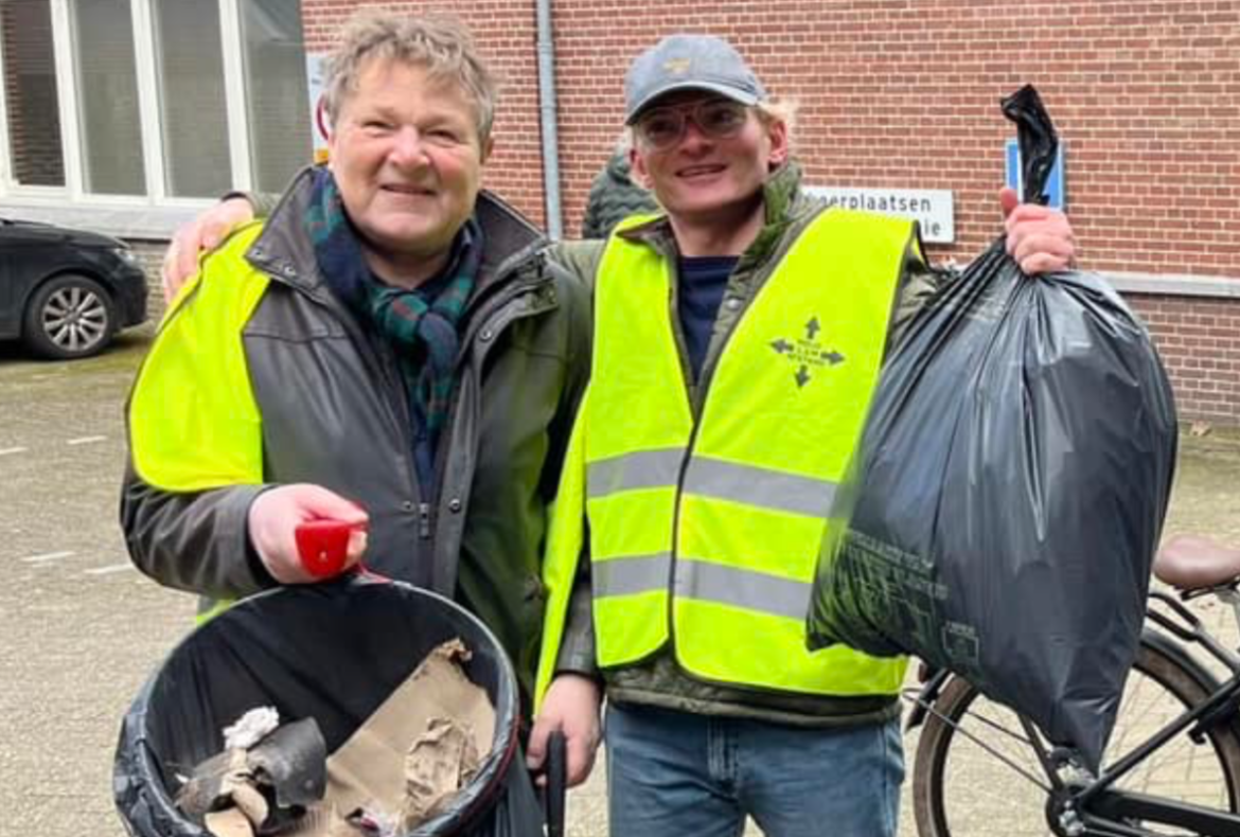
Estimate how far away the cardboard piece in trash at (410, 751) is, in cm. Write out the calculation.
Opposite edges: (468, 654), (325, 803)
Actual size: about 25.8 cm
Apparent size = sqrt((468 - 325)^2 + (803 - 654)^2) = 207 px
Focal length: about 1970 px
Depth = focal length * actual size / apparent size = 1970 * 25.8 / 207 = 245.5 cm
